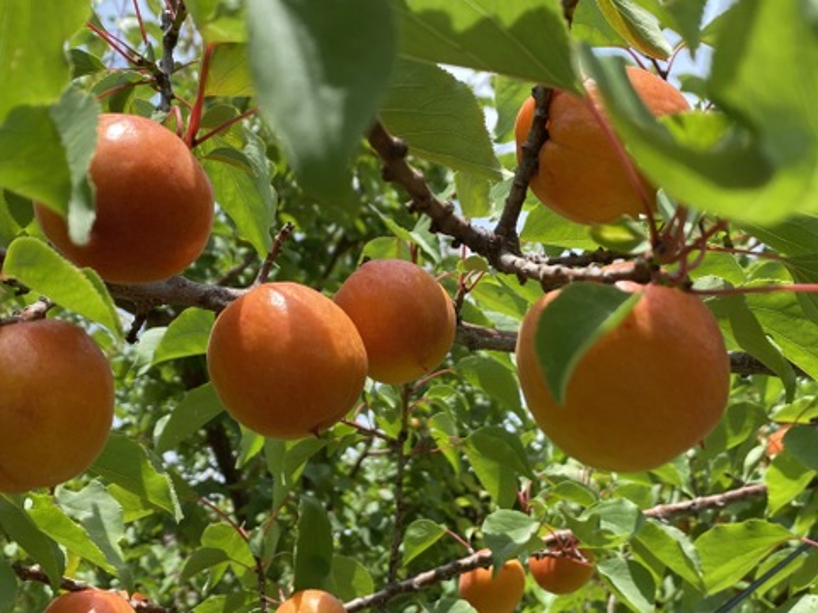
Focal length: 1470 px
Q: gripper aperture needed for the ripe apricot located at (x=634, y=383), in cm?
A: around 4.7 centimetres
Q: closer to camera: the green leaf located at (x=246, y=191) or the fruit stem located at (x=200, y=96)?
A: the fruit stem
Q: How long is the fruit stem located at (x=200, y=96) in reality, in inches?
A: around 1.2 inches
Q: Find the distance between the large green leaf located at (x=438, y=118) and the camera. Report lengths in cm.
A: around 41.2 centimetres
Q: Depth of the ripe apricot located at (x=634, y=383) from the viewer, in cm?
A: around 33.7 centimetres
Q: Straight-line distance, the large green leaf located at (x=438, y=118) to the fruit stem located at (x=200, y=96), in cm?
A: around 6.9 centimetres
